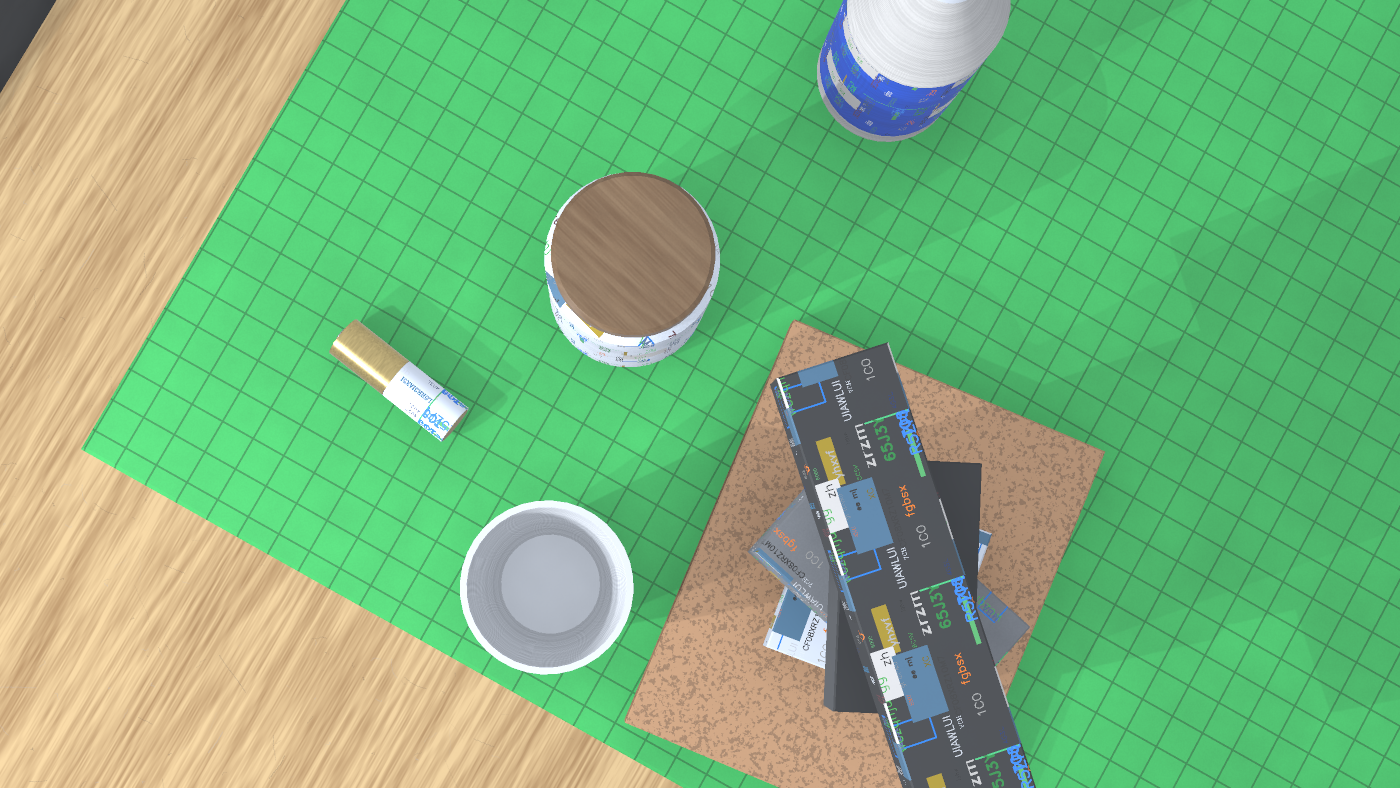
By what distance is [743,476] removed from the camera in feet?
3.435

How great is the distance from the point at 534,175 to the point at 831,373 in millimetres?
242

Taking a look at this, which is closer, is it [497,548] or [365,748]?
[497,548]

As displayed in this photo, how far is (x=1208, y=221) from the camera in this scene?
1089mm

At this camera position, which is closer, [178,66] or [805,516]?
[805,516]

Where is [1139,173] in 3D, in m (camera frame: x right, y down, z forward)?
(0.221, -0.111, 1.089)

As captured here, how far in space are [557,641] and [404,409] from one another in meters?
0.134

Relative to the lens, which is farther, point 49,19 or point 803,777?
point 49,19

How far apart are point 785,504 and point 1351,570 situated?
0.287m

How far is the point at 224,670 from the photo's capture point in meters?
1.670

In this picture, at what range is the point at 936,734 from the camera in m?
0.892

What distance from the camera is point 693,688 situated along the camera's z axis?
3.407 ft

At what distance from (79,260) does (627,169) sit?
0.756m

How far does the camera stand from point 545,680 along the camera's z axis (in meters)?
1.056

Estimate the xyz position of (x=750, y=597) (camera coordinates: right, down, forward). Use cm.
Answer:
(2.4, 9.8, 104.3)

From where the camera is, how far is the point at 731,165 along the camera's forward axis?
1079 millimetres

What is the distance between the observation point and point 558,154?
3.527 ft
